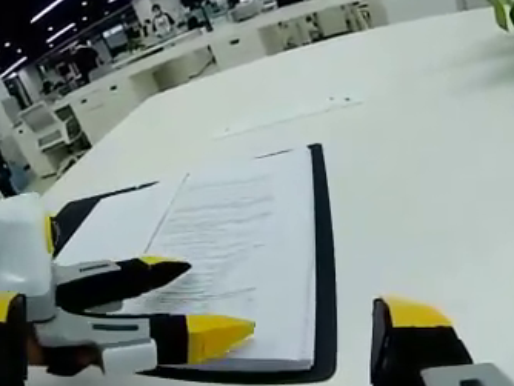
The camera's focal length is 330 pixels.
Say the depth of the spot at pixel (466, 152). I need it in inches. Just the number. -> 12.4
At what distance from the camera does the folder at (316, 263) appear (inches)? Just the number. -> 10.6
Given 20 inches, is the spot at pixel (162, 331) nearer the camera than that? Return a boolean. -> True
how far away is the spot at pixel (165, 139) from the camera in this shot
I need it in inches. Just the number. -> 26.8
Which is closest to the camera between the spot at pixel (143, 11) and the spot at pixel (63, 160)? -> spot at pixel (63, 160)
